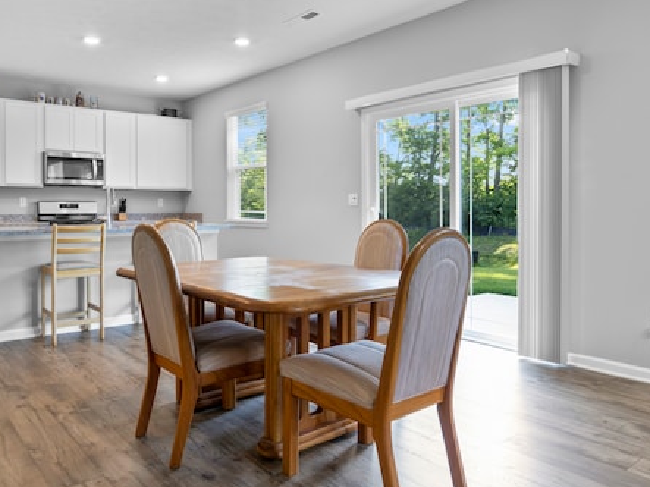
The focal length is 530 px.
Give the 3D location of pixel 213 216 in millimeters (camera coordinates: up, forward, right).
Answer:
(347, 6674, -1434)

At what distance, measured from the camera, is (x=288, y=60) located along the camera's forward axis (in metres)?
5.37

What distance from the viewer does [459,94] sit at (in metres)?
4.06

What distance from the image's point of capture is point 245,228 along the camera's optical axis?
6134 millimetres

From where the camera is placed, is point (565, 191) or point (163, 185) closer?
point (565, 191)

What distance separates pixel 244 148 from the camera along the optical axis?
623 cm

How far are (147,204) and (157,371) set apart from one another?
525 cm

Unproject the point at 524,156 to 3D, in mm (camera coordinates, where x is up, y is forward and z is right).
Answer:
(576, 3667, 1301)

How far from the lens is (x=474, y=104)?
406 centimetres

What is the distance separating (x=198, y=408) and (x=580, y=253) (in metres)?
2.52

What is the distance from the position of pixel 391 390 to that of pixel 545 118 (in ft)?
8.44

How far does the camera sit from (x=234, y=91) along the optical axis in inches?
246

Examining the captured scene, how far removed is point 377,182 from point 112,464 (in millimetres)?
3324

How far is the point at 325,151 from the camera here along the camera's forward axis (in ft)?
16.9

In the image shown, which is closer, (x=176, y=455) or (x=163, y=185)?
(x=176, y=455)

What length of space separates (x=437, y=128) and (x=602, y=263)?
155cm

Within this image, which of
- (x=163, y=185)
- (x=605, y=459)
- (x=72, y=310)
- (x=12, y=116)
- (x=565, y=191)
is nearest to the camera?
(x=605, y=459)

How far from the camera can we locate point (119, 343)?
381cm

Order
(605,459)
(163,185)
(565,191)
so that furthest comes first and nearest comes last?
(163,185) → (565,191) → (605,459)

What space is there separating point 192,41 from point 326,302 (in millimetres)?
3666

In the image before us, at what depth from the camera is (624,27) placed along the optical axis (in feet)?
10.8

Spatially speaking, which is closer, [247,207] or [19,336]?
[19,336]

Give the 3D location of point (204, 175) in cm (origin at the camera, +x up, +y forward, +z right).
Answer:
(89, 682, -158)
